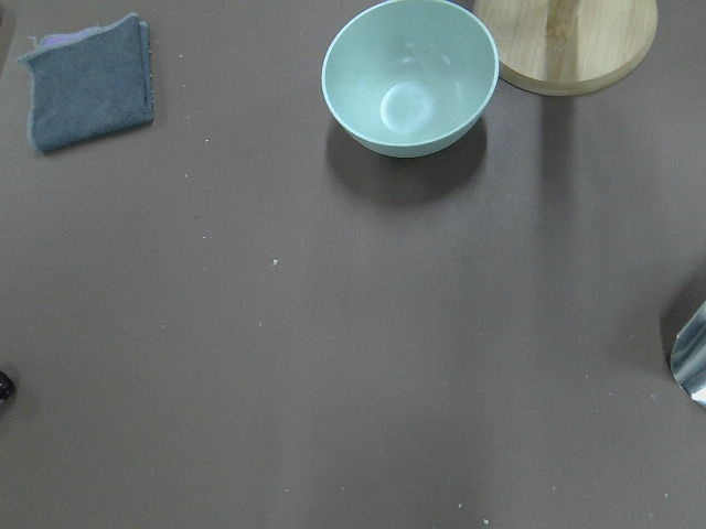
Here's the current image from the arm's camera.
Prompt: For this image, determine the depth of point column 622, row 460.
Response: It's about 34.1 cm away.

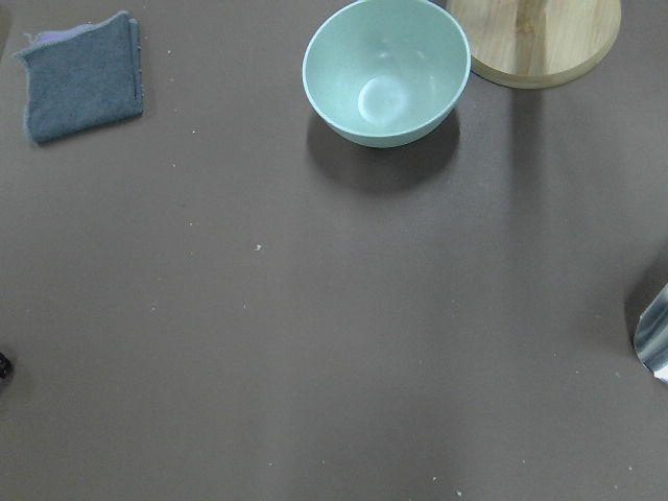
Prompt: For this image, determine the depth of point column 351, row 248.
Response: It's about 40.7 cm away.

